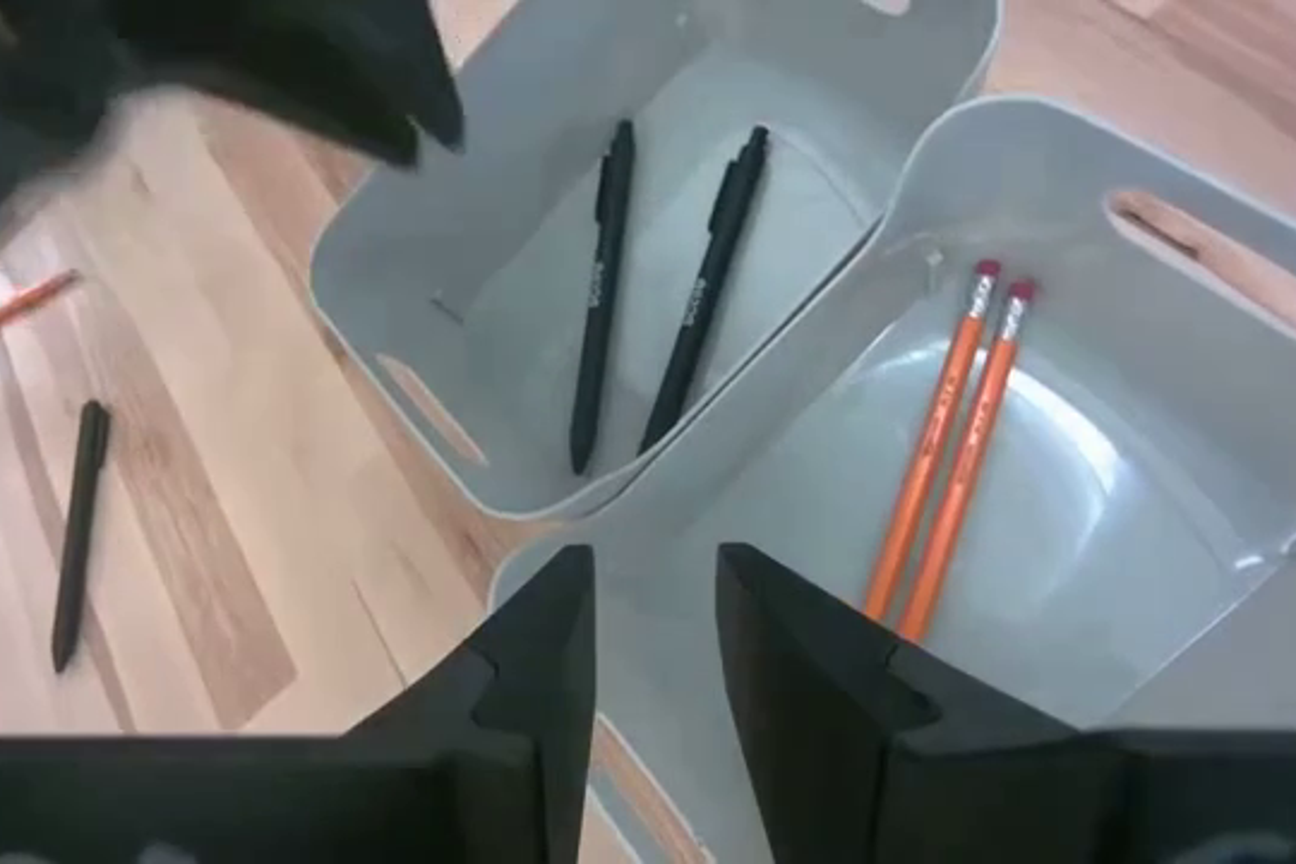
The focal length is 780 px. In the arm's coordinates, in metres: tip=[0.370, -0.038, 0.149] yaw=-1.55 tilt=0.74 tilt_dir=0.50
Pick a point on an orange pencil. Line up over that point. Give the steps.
Orange pencil: pixel (958, 488)
Where the gripper would land: (807, 619)
Error right in the image ≈ 0.049 m
Error up in the image ≈ 0.037 m
Image right, in the arm's axes = (cos(yaw), sin(yaw)) = (cos(-1.55), sin(-1.55)) = (0.021, -1.000)
Image up, in the arm's axes = (-sin(yaw), cos(yaw)) = (1.000, 0.021)
Move = error right × image right + error up × image up = 0.049 × (0.021, -1.000) + 0.037 × (1.000, 0.021) = (0.038, -0.048) m
Goal = tip + move = (0.370, -0.038) + (0.038, -0.048) = (0.408, -0.086) m
Distance to move = √(0.038² + (-0.048)²) = 0.061 m
Lined up before the move (within 0.02 m)? 0.061 ≥ 0.02, so no
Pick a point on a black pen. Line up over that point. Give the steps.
Black pen: pixel (613, 200)
Where the gripper would land: (807, 619)
Error right in the image ≈ -0.060 m
Error up in the image ≈ 0.162 m
Image right, in the arm's axes = (cos(yaw), sin(yaw)) = (cos(-1.55), sin(-1.55)) = (0.021, -1.000)
Image up, in the arm's axes = (-sin(yaw), cos(yaw)) = (1.000, 0.021)
Move = error right × image right + error up × image up = -0.060 × (0.021, -1.000) + 0.162 × (1.000, 0.021) = (0.161, 0.063) m
Goal = tip + move = (0.370, -0.038) + (0.161, 0.063) = (0.531, 0.025) m
Distance to move = √(0.161² + 0.063²) = 0.173 m
Lined up before the move (within 0.02 m)? 0.173 ≥ 0.02, so no
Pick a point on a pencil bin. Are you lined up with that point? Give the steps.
Pencil bin: pixel (452, 255)
Where the gripper would land: (807, 619)
Error right in the image ≈ -0.121 m
Error up in the image ≈ 0.142 m
Image right, in the arm's axes = (cos(yaw), sin(yaw)) = (cos(-1.55), sin(-1.55)) = (0.021, -1.000)
Image up, in the arm's axes = (-sin(yaw), cos(yaw)) = (1.000, 0.021)
Move = error right × image right + error up × image up = -0.121 × (0.021, -1.000) + 0.142 × (1.000, 0.021) = (0.139, 0.124) m
Goal = tip + move = (0.370, -0.038) + (0.139, 0.124) = (0.509, 0.086) m
Distance to move = √(0.139² + 0.124²) = 0.186 m
Lined up (within 0.02 m)? 0.186 ≥ 0.02, so no
